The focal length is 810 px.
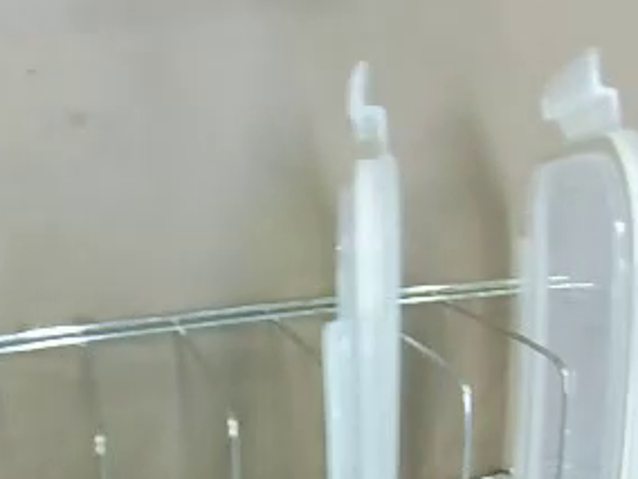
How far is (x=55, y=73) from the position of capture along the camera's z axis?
0.955 feet

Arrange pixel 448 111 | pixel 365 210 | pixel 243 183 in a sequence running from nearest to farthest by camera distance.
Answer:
pixel 365 210 < pixel 243 183 < pixel 448 111

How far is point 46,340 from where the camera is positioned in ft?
0.957

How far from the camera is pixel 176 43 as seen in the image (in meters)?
0.306

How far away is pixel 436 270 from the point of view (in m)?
0.346

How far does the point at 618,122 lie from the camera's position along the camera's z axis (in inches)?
8.95

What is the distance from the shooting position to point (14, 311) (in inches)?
11.37

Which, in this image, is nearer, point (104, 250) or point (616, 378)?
point (616, 378)

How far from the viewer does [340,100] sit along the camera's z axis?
32.9 cm

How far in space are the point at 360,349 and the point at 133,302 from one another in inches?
6.42

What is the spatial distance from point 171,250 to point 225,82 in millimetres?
69

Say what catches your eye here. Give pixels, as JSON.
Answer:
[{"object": "wire rack", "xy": [126, 457]}, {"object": "lids", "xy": [362, 457]}]

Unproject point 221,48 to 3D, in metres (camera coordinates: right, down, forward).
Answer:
(-0.036, -0.075, 0.312)

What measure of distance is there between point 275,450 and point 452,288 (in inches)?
4.03

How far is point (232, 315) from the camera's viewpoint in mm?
317

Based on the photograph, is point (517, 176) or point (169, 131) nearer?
point (169, 131)

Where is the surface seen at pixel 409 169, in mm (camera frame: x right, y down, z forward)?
(38, -29, 340)

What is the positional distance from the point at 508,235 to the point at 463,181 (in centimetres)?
3.2
